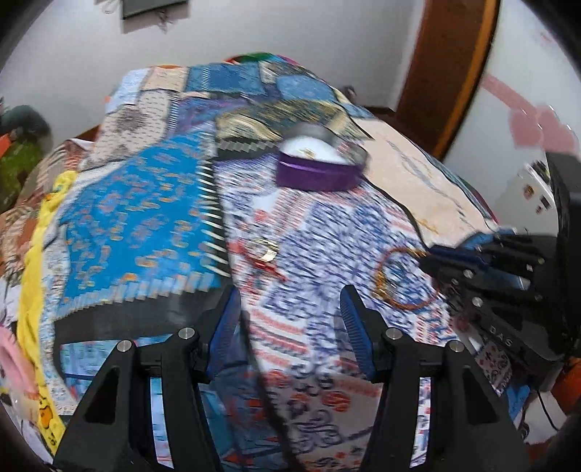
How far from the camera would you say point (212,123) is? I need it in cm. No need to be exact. Its depth is about 33cm.
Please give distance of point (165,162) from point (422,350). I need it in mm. I get 304mm.
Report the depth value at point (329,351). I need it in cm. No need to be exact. The depth is 12cm.
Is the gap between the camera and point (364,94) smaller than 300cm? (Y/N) Y
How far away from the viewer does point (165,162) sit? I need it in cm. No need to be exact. I'd say 24cm.
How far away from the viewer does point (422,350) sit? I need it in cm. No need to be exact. I'd say 6cm.
